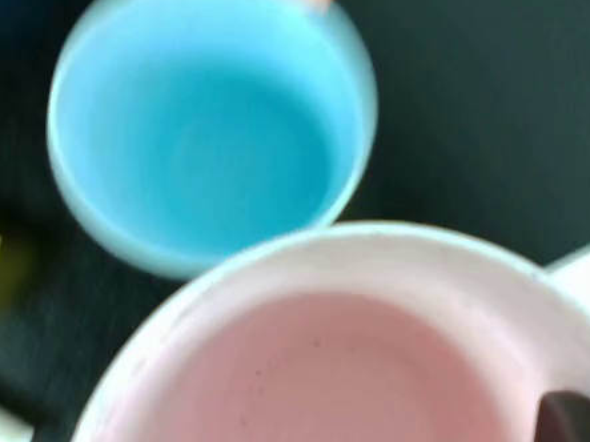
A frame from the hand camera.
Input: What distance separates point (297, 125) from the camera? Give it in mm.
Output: I'd estimate 268 mm.
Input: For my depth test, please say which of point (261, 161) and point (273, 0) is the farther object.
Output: Farther: point (261, 161)
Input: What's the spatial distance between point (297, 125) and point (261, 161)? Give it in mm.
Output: Best guess: 17 mm.
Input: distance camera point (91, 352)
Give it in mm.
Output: Somewhere near 277 mm.
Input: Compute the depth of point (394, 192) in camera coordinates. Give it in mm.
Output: Maybe 273 mm.
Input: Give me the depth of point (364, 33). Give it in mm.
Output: Estimated at 277 mm.
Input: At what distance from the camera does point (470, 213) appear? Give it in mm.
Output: Around 272 mm.
